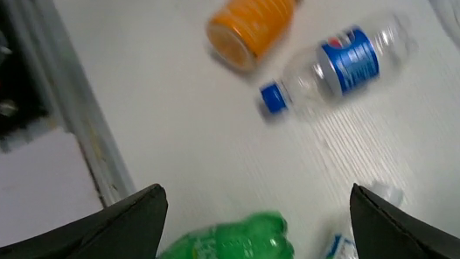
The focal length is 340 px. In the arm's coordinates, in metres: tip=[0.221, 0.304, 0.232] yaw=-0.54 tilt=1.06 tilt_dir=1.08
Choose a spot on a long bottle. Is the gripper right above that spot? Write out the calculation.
Long bottle: pixel (368, 52)
Spot straight below the gripper: (282, 204)
Error right in the picture ~ 0.083 m
Error up in the picture ~ 0.138 m
Picture right, in the arm's axes = (cos(yaw), sin(yaw)) = (cos(-0.54), sin(-0.54)) = (0.858, -0.514)
Picture up, in the arm's axes = (-sin(yaw), cos(yaw)) = (0.514, 0.858)
Move = error right * picture right + error up * picture up = 0.083 * (0.858, -0.514) + 0.138 * (0.514, 0.858) = (0.142, 0.076) m
New position = tip + move = (0.221, 0.304) + (0.142, 0.076) = (0.363, 0.380) m
Length of the move = sqrt(0.142**2 + 0.076**2) = 0.161 m
Lined up (within 0.02 m)? 0.161 >= 0.02, so no
